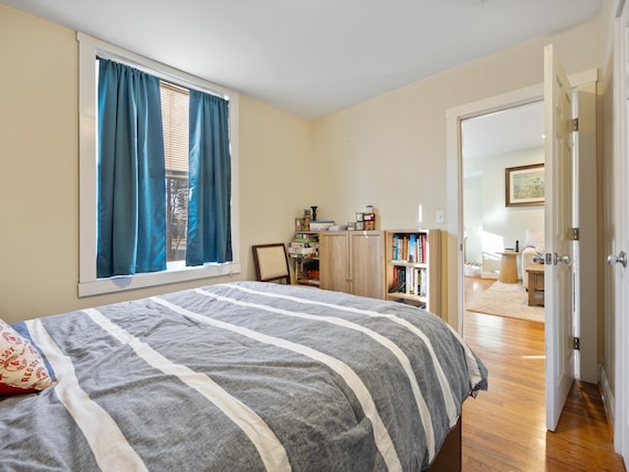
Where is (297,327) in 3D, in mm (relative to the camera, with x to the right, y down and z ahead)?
(-61, 358, 1163)

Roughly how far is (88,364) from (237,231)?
2.16m

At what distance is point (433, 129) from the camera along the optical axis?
2.71 meters

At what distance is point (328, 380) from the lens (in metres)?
0.77

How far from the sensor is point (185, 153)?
280cm

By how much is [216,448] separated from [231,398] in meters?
0.14

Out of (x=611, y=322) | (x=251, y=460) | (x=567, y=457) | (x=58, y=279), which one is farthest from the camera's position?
(x=58, y=279)

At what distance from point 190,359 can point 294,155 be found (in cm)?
305

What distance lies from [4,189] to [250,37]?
184 centimetres

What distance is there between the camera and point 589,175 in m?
1.93

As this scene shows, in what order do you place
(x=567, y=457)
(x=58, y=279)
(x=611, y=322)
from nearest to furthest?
1. (x=567, y=457)
2. (x=611, y=322)
3. (x=58, y=279)

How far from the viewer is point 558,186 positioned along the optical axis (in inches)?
62.2

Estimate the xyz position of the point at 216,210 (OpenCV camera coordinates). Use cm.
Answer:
(-93, -24, 289)

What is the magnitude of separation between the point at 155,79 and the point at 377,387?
9.34 feet

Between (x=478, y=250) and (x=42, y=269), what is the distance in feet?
23.1

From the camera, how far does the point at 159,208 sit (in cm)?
254

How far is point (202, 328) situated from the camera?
1.24 meters

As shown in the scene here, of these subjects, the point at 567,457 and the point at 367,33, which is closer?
the point at 567,457

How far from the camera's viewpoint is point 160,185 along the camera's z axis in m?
2.54

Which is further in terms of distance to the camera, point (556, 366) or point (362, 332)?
point (556, 366)

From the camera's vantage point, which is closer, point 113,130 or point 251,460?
point 251,460

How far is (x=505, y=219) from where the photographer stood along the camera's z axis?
602 centimetres

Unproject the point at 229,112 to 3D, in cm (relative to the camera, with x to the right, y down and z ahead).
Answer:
(-84, -123, 301)
